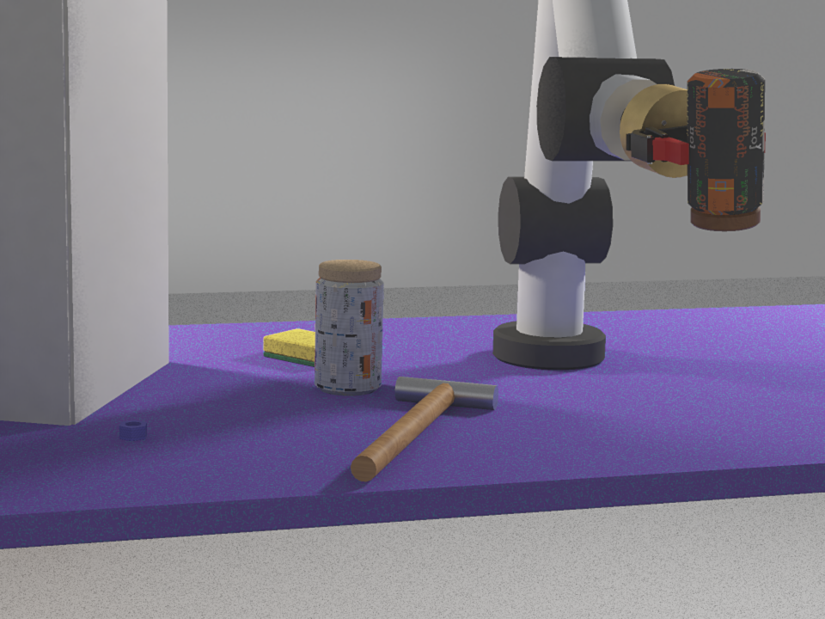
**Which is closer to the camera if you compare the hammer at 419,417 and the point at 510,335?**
the hammer at 419,417

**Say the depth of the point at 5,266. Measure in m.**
about 1.57 metres

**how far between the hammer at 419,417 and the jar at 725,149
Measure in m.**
about 0.42 metres

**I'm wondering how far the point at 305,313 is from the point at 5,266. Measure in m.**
about 4.54 metres

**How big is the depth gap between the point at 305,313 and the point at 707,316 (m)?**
about 3.88 metres

